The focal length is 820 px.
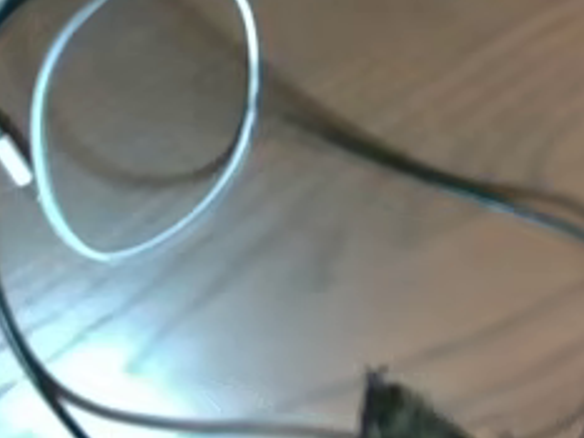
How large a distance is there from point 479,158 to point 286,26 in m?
0.090

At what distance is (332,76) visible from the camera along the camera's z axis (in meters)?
0.283

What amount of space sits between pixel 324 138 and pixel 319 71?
0.024 metres

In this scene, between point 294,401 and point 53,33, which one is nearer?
point 53,33

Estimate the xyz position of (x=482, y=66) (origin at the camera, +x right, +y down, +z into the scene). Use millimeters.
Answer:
(64, -53, 300)

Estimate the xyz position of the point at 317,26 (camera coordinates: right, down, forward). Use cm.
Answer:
(0.7, -6.4, 27.4)

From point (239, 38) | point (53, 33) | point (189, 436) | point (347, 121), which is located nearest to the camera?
point (53, 33)

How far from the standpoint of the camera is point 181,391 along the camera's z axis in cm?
31.0

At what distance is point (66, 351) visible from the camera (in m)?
0.287

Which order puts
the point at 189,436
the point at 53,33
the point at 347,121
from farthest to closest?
the point at 189,436 → the point at 347,121 → the point at 53,33

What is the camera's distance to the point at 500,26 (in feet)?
0.974

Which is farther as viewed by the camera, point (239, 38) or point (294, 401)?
point (294, 401)

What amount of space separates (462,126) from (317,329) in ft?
0.298

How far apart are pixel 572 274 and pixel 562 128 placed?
6.1 cm

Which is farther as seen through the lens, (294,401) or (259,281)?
(294,401)

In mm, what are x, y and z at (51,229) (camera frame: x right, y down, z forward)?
(-82, 4, 269)

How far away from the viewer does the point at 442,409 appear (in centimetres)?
35.3

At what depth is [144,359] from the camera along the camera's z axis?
11.76 inches

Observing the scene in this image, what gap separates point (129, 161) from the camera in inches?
10.60

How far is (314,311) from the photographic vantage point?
1.037ft

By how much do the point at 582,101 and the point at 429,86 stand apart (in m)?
0.060

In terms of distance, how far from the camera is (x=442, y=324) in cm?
33.8
